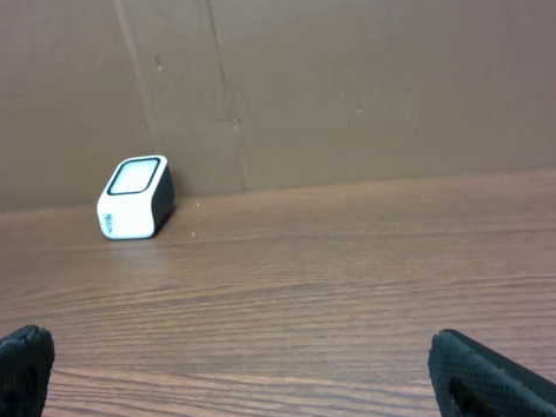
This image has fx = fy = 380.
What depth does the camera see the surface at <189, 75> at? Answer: 0.582 metres from the camera.
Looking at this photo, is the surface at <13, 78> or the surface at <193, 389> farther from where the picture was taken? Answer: I think the surface at <13, 78>.
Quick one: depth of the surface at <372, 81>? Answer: About 0.551 metres from the camera.
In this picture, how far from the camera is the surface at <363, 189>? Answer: It's about 0.600 metres away.
